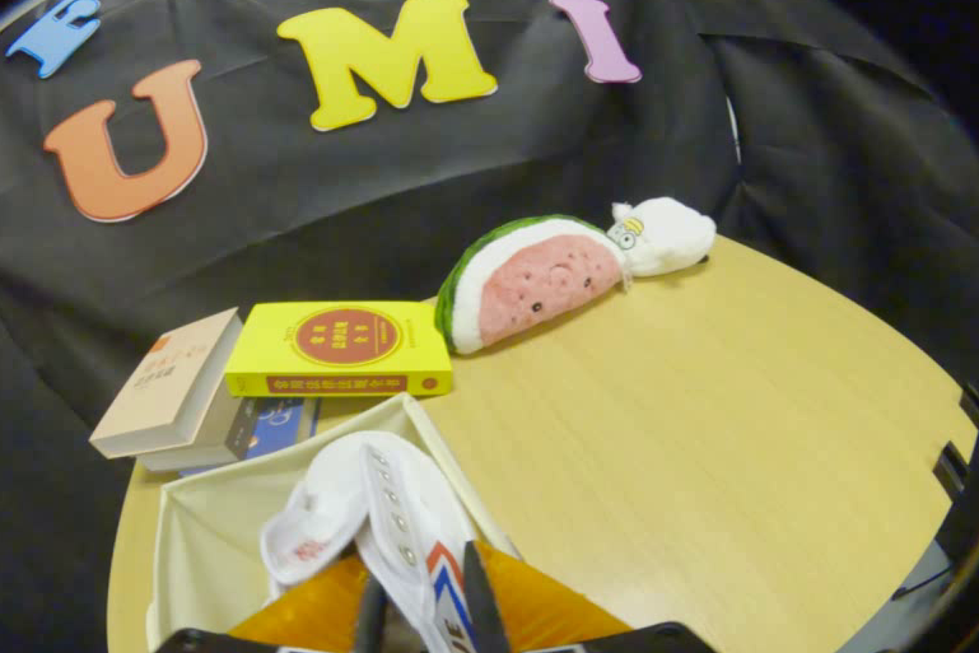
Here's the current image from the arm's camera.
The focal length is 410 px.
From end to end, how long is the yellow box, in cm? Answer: Approximately 25.5 cm.
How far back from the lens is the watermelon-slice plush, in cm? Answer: Approximately 48.2 cm.
